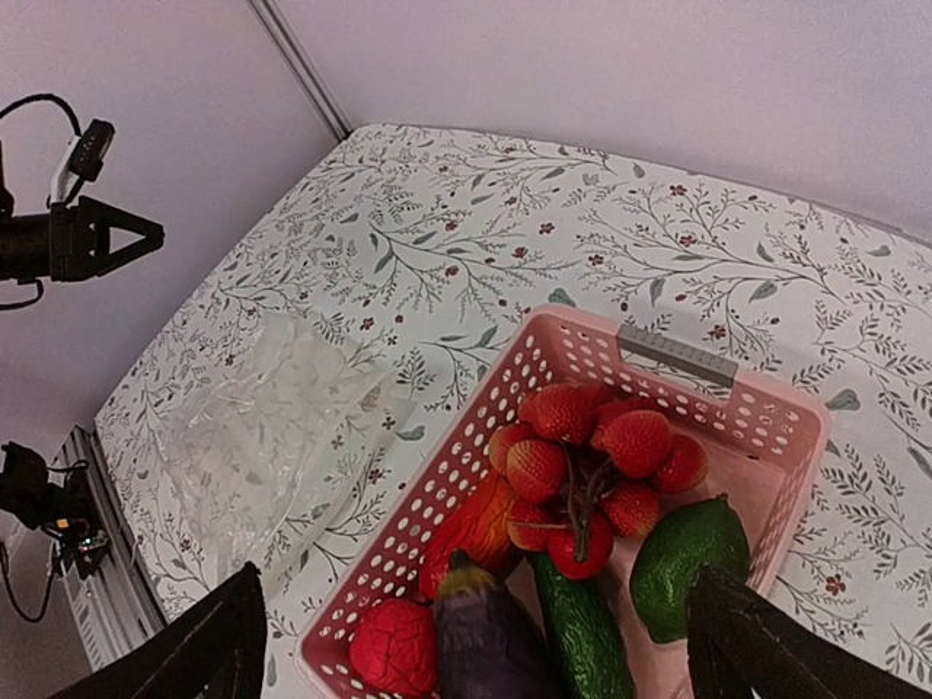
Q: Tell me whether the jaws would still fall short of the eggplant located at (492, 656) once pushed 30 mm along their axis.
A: yes
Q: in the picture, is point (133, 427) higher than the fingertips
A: yes
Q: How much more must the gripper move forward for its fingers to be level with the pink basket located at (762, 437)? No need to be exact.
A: 0.16 m
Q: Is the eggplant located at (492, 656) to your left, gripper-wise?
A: no
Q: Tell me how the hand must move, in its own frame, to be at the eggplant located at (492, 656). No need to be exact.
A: 0.01 m right, then 0.16 m down, then 0.08 m forward
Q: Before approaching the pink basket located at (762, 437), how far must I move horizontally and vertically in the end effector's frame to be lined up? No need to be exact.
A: 0.19 m right, then 0.08 m down
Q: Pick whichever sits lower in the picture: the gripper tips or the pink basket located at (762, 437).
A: the gripper tips
